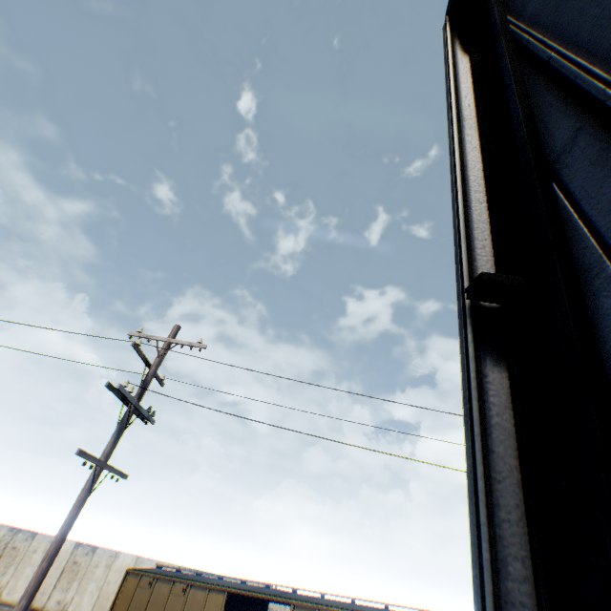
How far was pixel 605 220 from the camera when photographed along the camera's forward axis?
1691 mm

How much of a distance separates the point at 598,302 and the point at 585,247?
14.1 inches

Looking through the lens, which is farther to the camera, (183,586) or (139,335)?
(183,586)

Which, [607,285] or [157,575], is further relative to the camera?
[157,575]

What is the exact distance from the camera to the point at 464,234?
2.72 meters

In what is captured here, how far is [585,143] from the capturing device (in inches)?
75.9

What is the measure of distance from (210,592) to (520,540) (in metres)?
13.8

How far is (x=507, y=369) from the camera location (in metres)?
2.16

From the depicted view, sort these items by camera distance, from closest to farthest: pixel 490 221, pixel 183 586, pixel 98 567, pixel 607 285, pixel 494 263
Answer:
pixel 607 285 → pixel 494 263 → pixel 490 221 → pixel 183 586 → pixel 98 567

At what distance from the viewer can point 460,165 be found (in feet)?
10.3

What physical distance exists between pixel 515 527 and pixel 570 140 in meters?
2.48

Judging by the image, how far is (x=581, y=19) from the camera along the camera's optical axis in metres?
2.15

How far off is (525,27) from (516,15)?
1.37 ft

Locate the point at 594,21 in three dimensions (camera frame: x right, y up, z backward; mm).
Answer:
(1915, 1883, -2025)

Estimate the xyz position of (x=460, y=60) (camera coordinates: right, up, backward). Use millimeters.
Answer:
(2065, 3259, -4066)

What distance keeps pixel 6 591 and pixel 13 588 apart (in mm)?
344

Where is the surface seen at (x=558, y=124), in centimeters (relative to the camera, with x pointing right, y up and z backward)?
(184, 132, -223)

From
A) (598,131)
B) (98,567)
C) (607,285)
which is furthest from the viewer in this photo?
(98,567)

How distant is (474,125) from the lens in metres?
3.43

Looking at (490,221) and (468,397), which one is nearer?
(468,397)

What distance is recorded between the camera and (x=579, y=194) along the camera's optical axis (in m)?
1.91

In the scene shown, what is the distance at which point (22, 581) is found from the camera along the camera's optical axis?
16281 mm

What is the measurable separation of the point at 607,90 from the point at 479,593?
2982 millimetres
